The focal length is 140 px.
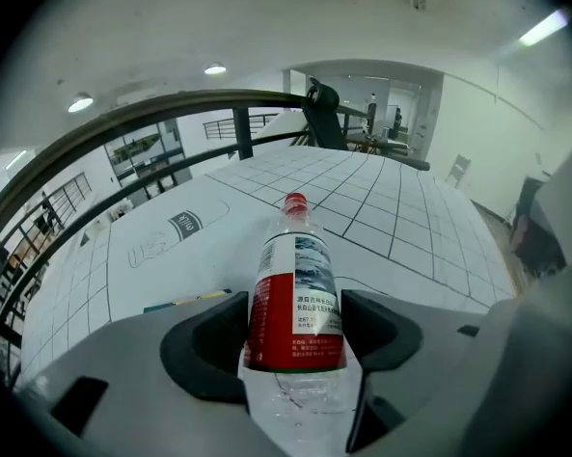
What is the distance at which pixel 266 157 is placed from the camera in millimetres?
480

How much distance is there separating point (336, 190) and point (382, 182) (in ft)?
0.50

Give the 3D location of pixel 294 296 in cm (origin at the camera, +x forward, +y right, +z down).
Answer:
(7.3, 0.4, 3.6)

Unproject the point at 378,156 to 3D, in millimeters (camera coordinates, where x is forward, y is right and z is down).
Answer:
(517, 398, -310)

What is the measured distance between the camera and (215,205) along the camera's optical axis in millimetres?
256

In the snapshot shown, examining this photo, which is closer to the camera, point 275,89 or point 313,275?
point 313,275

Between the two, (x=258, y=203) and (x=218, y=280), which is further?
(x=258, y=203)

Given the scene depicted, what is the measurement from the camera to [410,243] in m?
0.17

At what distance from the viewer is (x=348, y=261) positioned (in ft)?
0.53

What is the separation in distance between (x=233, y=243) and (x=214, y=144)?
7058mm

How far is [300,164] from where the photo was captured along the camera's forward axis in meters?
0.41

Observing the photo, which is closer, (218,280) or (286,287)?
(286,287)

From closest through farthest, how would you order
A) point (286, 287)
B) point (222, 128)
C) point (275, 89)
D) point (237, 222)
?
point (286, 287) → point (237, 222) → point (275, 89) → point (222, 128)

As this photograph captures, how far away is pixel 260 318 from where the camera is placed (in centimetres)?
7.3

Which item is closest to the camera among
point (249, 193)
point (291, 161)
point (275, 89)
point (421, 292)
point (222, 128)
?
point (421, 292)

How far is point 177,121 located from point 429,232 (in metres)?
7.55

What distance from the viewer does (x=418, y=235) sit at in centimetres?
18.0

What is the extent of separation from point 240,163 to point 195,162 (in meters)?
0.22

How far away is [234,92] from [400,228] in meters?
0.72

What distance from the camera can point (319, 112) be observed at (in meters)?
0.69

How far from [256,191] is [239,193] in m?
0.03

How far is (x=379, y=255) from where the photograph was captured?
163mm

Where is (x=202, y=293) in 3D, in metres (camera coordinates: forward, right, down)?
(0.138, -0.089, 0.069)
